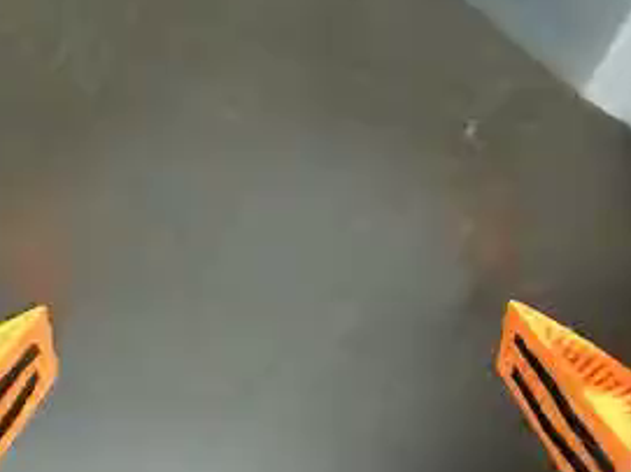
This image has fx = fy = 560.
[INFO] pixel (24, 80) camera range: 12.7 centimeters
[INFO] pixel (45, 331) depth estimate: 16.3 centimeters
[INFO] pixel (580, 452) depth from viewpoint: 14.4 centimeters
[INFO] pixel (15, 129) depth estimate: 13.4 centimeters
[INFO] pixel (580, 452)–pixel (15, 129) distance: 16.2 centimeters
